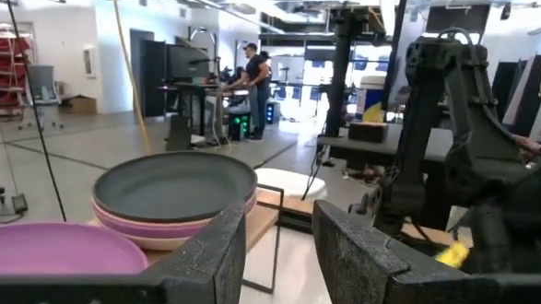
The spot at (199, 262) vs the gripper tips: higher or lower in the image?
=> Lower
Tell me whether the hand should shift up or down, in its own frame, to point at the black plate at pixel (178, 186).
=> Down
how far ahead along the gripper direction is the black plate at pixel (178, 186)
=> Roughly 26.8 centimeters
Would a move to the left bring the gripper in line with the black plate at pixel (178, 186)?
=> Yes
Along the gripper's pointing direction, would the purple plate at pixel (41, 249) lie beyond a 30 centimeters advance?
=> No
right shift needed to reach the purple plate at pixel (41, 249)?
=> No
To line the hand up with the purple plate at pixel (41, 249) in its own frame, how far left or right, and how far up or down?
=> Left by 20.6 centimeters, down by 11.0 centimeters
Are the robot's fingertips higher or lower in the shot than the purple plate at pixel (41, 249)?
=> Higher
